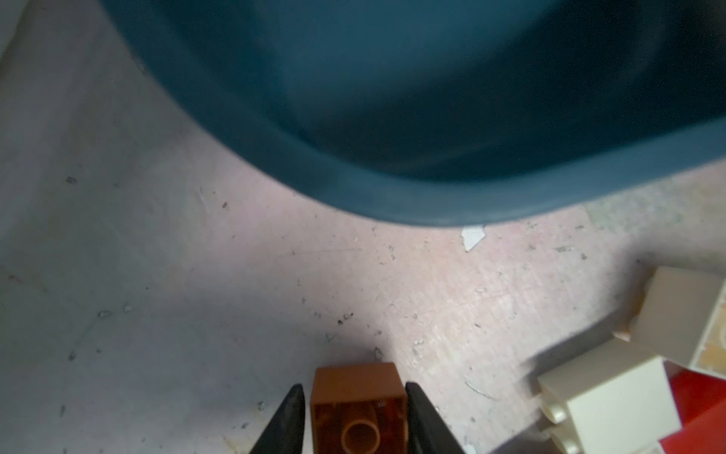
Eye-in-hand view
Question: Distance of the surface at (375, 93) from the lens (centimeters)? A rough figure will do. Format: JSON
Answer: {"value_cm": 9}

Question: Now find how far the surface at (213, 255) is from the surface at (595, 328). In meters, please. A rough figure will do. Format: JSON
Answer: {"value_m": 0.16}

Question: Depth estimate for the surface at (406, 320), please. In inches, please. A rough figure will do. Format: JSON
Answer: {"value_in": 4}

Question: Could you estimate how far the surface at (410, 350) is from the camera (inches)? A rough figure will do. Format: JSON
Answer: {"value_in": 4}

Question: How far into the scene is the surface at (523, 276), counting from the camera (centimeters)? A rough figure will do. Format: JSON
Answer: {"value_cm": 11}

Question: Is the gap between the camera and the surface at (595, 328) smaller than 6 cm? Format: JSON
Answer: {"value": false}

